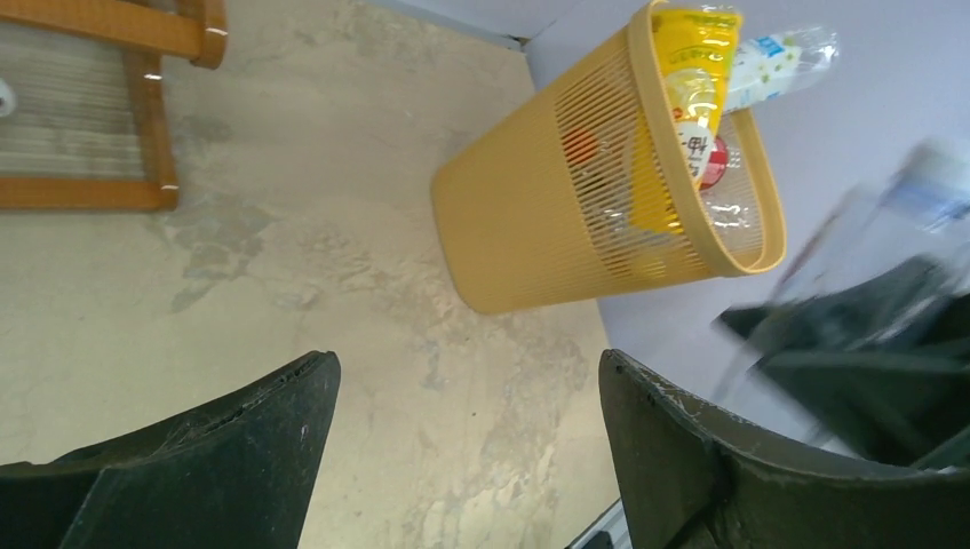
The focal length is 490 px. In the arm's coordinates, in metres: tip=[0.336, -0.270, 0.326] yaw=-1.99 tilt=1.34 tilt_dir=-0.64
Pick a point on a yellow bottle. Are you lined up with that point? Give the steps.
Yellow bottle: at (692, 69)
Spot straight below the gripper: (186, 434)
Error right in the image ≈ 0.203 m
Error up in the image ≈ 0.256 m
Image right, in the arm's axes = (cos(yaw), sin(yaw)) = (cos(-1.99), sin(-1.99)) = (-0.407, -0.913)
Image up, in the arm's axes = (-sin(yaw), cos(yaw)) = (0.913, -0.407)
Move = error right × image right + error up × image up = 0.203 × (-0.407, -0.913) + 0.256 × (0.913, -0.407) = (0.151, -0.290) m
New position = tip + move = (0.336, -0.270) + (0.151, -0.290) = (0.487, -0.560) m
Length of the move = √(0.151² + (-0.290)²) = 0.327 m
Lined up (within 0.02 m)? 0.327 ≥ 0.02, so no
